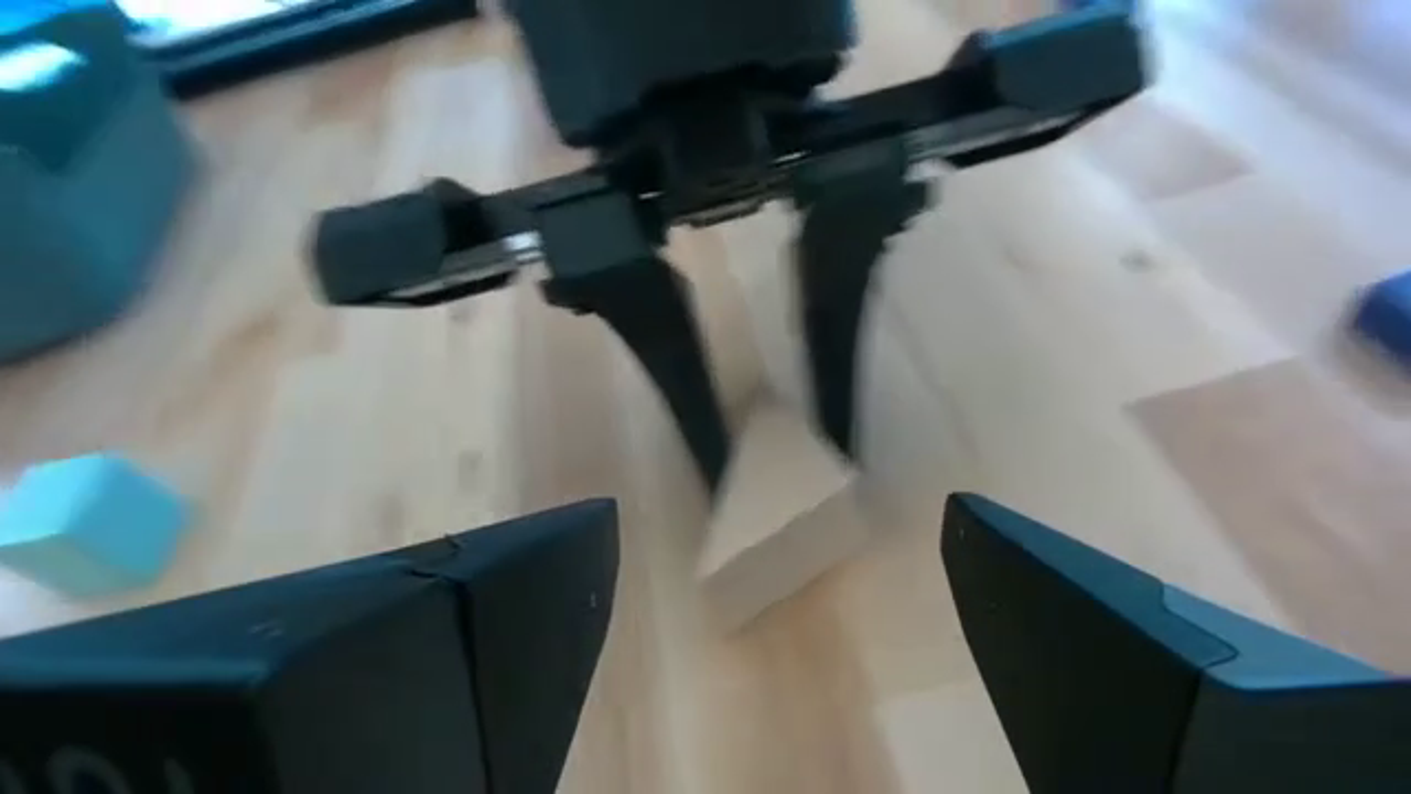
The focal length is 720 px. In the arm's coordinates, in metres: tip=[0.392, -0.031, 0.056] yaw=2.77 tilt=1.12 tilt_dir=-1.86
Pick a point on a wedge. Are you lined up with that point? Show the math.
Wedge: at (770, 541)
Spot straight below the gripper: (815, 697)
Error right in the picture: about -0.006 m
Error up in the picture: about 0.029 m
Picture right, in the arm's axes = (cos(yaw), sin(yaw)) = (cos(2.77), sin(2.77)) = (-0.932, 0.363)
Picture up, in the arm's axes = (-sin(yaw), cos(yaw)) = (-0.363, -0.932)
Move = error right * picture right + error up * picture up = -0.006 * (-0.932, 0.363) + 0.029 * (-0.363, -0.932) = (-0.005, -0.029) m
New position = tip + move = (0.392, -0.031) + (-0.005, -0.029) = (0.387, -0.060) m
Length of the move = sqrt((-0.005)^2 + (-0.029)^2) = 0.029 m
Lined up (within 0.02 m)? 0.029 >= 0.02, so no
